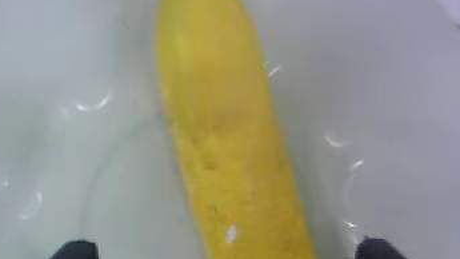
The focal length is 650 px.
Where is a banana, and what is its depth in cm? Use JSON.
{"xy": [224, 128], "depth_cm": 21.4}
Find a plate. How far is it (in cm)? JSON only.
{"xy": [35, 148], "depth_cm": 23.5}
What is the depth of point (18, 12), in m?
0.234
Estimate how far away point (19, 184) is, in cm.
23.5
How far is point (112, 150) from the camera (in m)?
0.244
